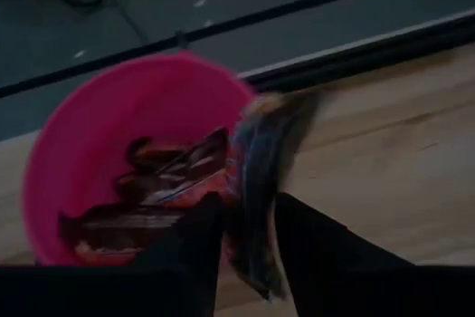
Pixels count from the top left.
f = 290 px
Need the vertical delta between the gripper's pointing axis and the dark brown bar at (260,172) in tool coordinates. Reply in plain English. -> The gripper-frame vertical offset from the gripper line to the dark brown bar at (260,172) comes out to 0.015 m up.
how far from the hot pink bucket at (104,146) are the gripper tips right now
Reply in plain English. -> From the fingertips, the distance to the hot pink bucket at (104,146) comes to 0.152 m.
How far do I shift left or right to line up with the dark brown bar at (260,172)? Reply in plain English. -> Measured sideways from the fingers, the position of the dark brown bar at (260,172) is 0.003 m right.
